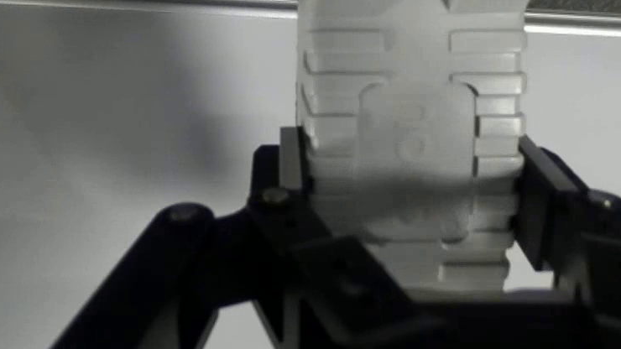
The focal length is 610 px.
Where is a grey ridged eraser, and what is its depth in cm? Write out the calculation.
Position in the image: (415, 44)
Edges: (296, 88), (523, 91)
Apparent size = sqrt((523 - 296)^2 + (91 - 88)^2) = 227 px
Actual size: about 5.4 cm
Depth = focal length * actual size / apparent size = 610 * 5.4 / 227 = 14.5 cm
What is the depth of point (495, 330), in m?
0.094
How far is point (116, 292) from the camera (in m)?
0.096
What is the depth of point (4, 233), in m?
0.457
